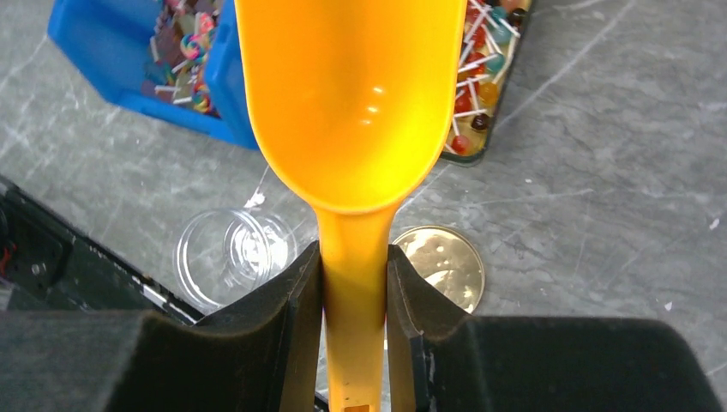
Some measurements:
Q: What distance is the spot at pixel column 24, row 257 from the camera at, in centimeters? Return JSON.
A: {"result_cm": 41.2}
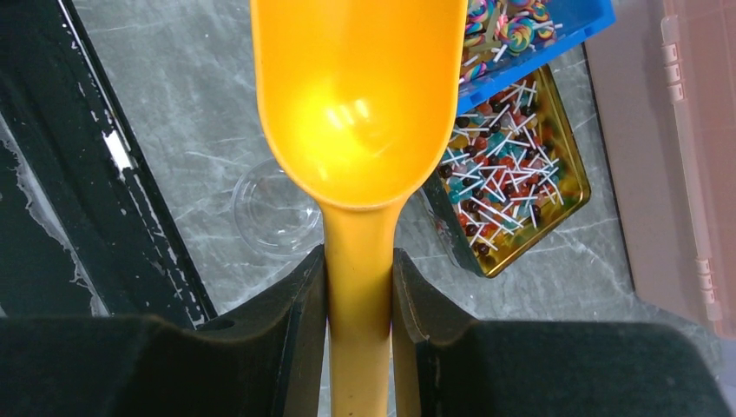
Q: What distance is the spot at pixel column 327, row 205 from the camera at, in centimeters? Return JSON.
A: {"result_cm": 11.3}
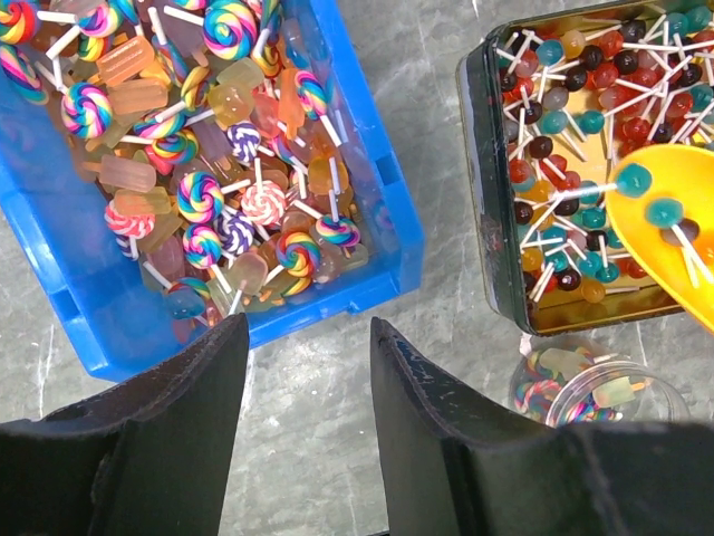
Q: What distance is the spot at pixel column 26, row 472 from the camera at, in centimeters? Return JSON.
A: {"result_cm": 4.4}
